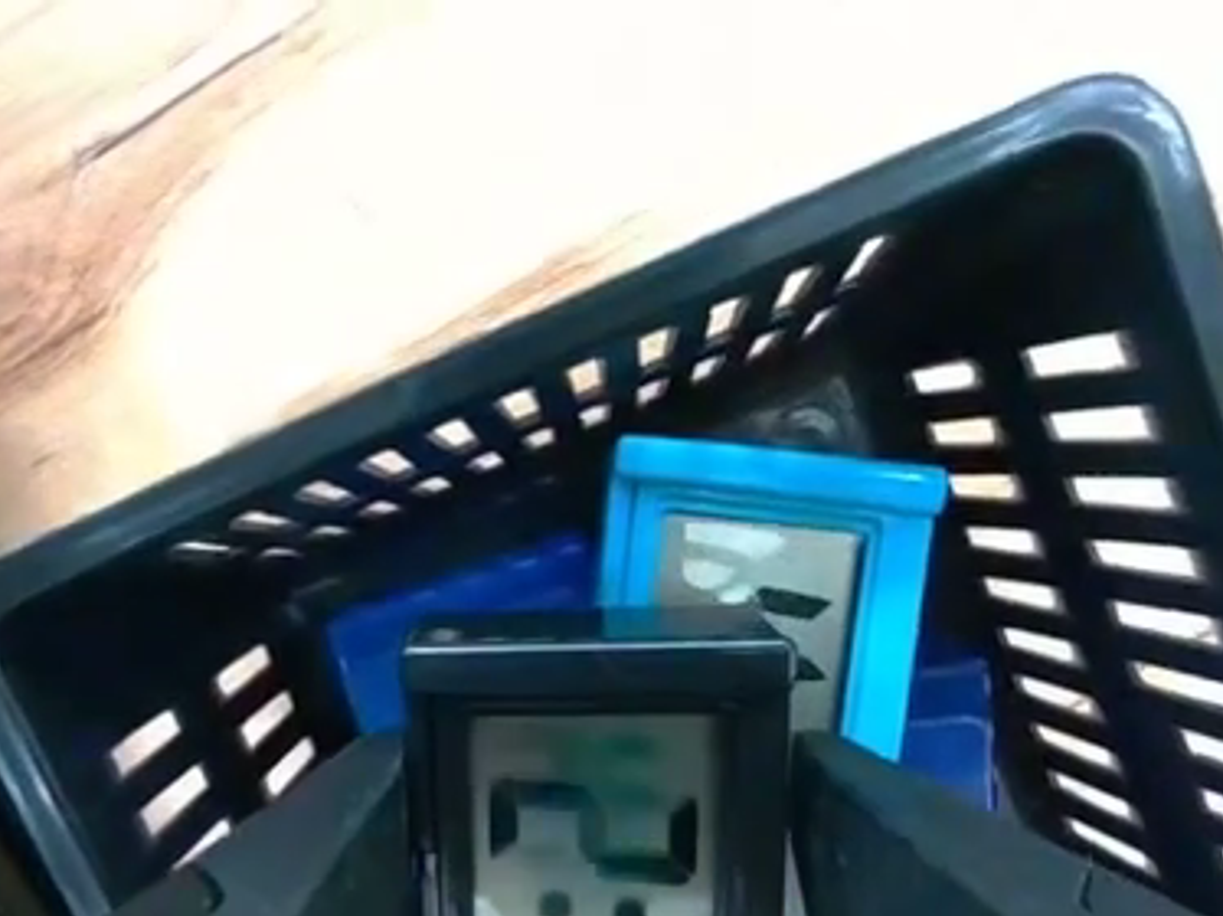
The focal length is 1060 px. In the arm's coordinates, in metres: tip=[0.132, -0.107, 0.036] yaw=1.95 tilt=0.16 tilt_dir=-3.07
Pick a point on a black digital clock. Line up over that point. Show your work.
Black digital clock: at (596, 884)
Going straight down, the gripper lands at: (595, 782)
Offset right in the picture ≈ -0.002 m
Offset up in the picture ≈ -0.003 m
Picture right, in the arm's axes = (cos(yaw), sin(yaw)) = (cos(1.95), sin(1.95)) = (-0.370, 0.929)
Picture up, in the arm's axes = (-sin(yaw), cos(yaw)) = (-0.929, -0.370)
Move = offset right · picture right + offset up · picture up = -0.002 · (-0.370, 0.929) + (-0.003) · (-0.929, -0.370) = (0.004, -0.001) m
Goal = tip + move = (0.132, -0.107) + (0.004, -0.001) = (0.136, -0.108) m
Distance to move = √(0.004² + (-0.001)²) = 0.004 m
Lined up to begin with (within 0.02 m)? 0.004 < 0.02, so yes
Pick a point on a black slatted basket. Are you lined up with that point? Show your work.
Black slatted basket: at (1080, 426)
Going straight down, the gripper lands at: (595, 782)
Offset right in the picture ≈ 0.046 m
Offset up in the picture ≈ 0.037 m
Picture right, in the arm's axes = (cos(yaw), sin(yaw)) = (cos(1.95), sin(1.95)) = (-0.370, 0.929)
Picture up, in the arm's axes = (-sin(yaw), cos(yaw)) = (-0.929, -0.370)
Move = offset right · picture right + offset up · picture up = 0.046 · (-0.370, 0.929) + 0.037 · (-0.929, -0.370) = (-0.051, 0.029) m
Goal = tip + move = (0.132, -0.107) + (-0.051, 0.029) = (0.081, -0.078) m
Distance to move = √((-0.051)² + 0.029²) = 0.059 m
Lined up (within 0.02 m)? 0.059 ≥ 0.02, so no
